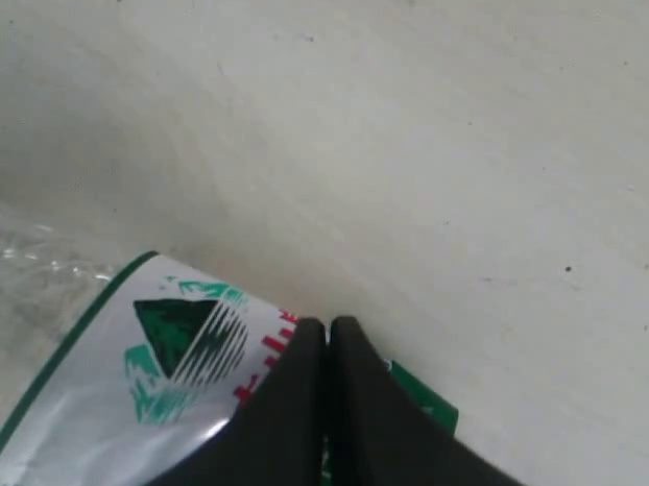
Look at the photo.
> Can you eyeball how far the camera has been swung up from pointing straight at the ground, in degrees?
7
